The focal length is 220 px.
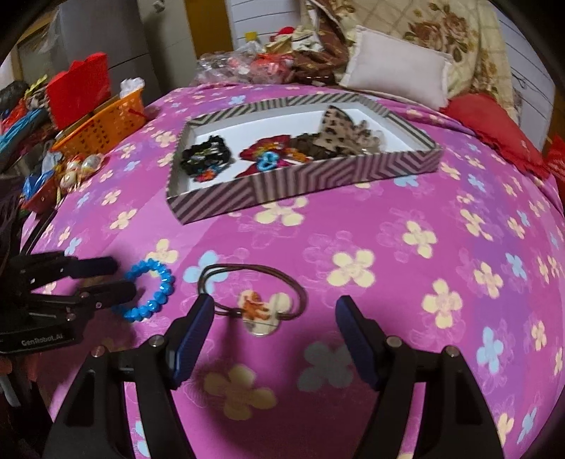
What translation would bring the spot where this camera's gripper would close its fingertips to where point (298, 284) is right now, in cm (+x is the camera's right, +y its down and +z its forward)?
(1.7, -0.6, 2.2)

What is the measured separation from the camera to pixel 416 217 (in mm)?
178

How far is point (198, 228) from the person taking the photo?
0.198m

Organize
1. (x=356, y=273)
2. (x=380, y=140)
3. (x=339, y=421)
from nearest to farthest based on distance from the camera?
(x=339, y=421)
(x=356, y=273)
(x=380, y=140)

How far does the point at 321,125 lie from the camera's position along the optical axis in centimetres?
18.4

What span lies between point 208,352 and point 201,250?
8.9 cm

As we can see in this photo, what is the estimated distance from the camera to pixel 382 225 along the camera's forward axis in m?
0.177

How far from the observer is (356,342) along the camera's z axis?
0.081 m

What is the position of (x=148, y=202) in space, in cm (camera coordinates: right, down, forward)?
(-15.8, -5.0, 23.9)

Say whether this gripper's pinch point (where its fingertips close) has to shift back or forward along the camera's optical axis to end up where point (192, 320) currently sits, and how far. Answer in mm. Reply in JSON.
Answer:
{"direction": "back", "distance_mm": 43}

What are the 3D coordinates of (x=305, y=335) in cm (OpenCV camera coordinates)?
(2.2, 6.1, 12.9)

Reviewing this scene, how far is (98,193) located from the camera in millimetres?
288

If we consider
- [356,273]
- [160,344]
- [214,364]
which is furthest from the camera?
[356,273]

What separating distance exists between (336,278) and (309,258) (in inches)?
1.04

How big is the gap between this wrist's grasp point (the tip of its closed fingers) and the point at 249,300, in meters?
0.022

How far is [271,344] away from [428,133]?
44.4 cm

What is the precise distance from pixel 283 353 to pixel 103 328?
161 mm

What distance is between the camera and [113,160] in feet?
1.187

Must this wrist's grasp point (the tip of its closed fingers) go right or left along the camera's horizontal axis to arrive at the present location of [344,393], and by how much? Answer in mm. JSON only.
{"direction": "right", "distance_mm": 42}

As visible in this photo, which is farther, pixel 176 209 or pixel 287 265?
pixel 176 209

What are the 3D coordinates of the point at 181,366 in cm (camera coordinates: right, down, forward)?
(-3.4, 4.6, 6.5)

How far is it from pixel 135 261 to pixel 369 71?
0.869 meters

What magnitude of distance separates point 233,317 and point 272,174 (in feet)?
0.393

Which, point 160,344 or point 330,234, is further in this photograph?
point 330,234

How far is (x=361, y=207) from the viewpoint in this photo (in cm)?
19.3

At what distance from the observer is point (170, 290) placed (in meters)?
0.156

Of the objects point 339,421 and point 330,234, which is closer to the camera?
point 339,421
